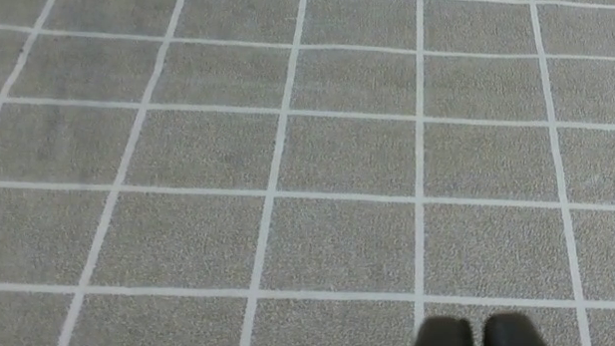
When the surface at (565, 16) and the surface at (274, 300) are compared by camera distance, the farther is the surface at (565, 16).
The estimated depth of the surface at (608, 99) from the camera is 13.2 inches.
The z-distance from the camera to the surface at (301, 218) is 11.6 inches.
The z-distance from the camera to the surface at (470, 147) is 12.5 inches.
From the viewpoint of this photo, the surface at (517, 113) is 13.0 inches away.
